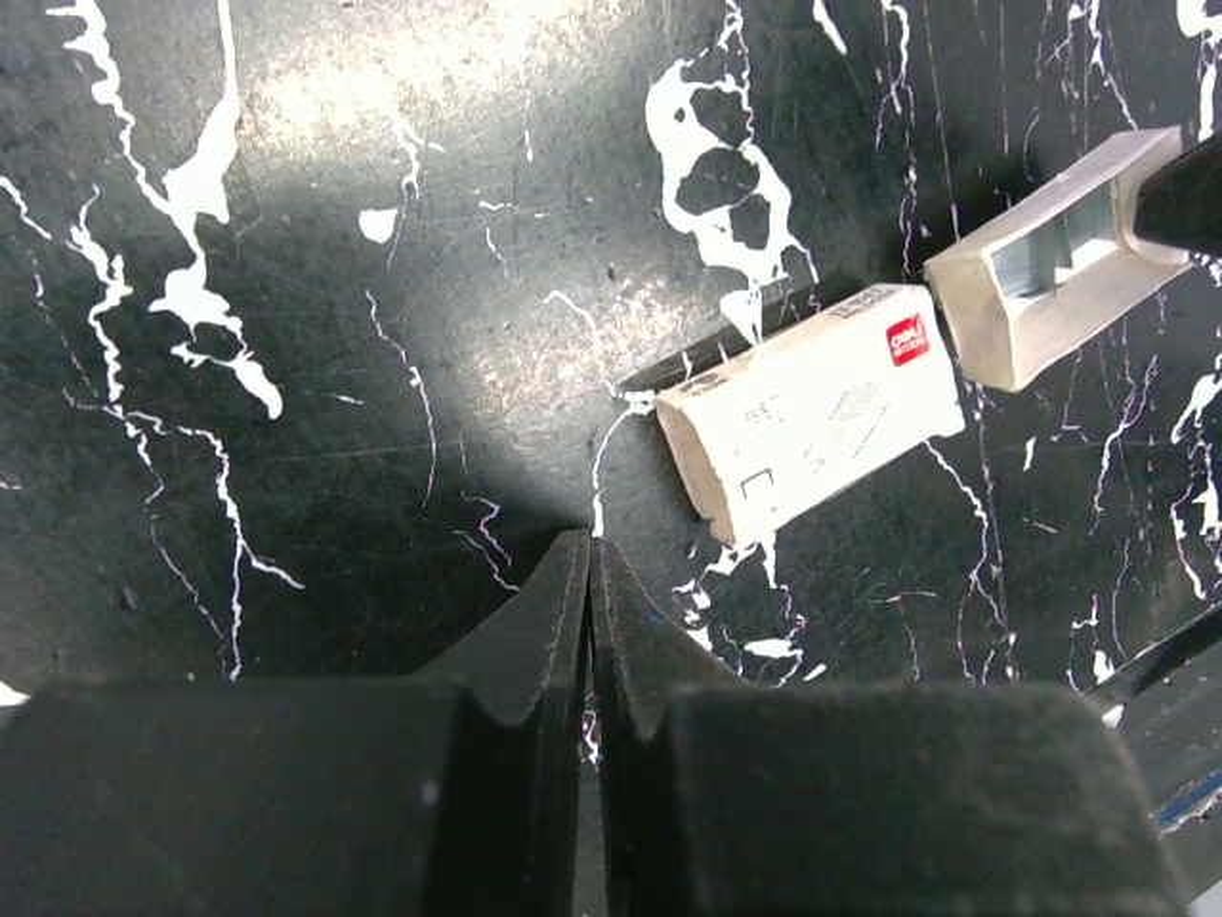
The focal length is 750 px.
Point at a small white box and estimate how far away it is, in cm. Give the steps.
Location: (791, 421)
Endpoints: (683, 481), (944, 346)
Apparent size = √((944 - 683)² + (481 - 346)²) = 294 px
Real size ≈ 5.7 cm
Depth = focal length × real size / apparent size = 750 × 5.7 / 294 = 14.5 cm
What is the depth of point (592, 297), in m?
0.138
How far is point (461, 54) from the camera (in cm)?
11.9
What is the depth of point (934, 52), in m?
0.147
